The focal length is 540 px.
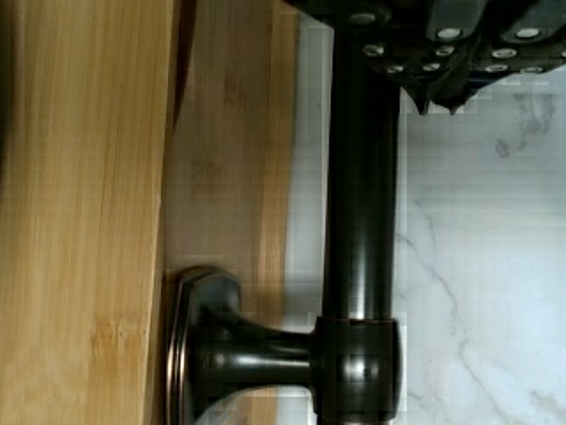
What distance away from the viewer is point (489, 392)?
0.210m

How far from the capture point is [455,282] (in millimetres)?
216

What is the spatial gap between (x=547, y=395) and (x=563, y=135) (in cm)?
10.1

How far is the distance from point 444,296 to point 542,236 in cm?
4.5

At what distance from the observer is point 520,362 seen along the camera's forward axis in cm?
20.8

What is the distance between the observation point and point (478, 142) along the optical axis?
0.215 meters

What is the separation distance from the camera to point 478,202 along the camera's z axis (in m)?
0.214

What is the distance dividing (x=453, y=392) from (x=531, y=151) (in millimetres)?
100

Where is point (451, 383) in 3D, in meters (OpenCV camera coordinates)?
(0.067, 0.068, 0.214)

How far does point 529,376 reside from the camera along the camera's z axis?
207 mm

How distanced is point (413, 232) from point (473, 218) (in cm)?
2.5

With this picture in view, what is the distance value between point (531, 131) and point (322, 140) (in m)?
0.084

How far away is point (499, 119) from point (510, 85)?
0.014 m

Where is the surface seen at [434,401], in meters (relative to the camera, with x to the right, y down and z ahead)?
(0.060, 0.075, 0.215)

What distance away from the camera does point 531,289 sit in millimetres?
209

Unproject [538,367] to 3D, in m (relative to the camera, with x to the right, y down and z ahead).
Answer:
(0.099, 0.060, 0.206)

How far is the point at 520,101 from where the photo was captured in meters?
0.211

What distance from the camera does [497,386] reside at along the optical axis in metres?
0.209
